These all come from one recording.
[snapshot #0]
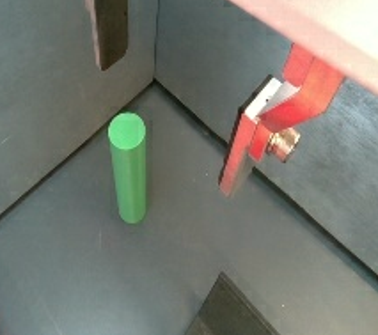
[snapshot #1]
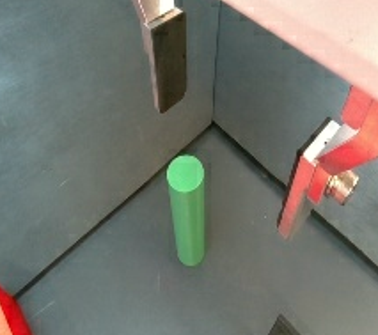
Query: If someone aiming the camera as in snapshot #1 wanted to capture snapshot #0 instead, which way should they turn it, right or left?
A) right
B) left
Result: A
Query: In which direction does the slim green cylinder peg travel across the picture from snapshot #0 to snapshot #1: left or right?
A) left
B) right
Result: B
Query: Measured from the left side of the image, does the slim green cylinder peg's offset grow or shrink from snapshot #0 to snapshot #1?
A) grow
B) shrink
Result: A
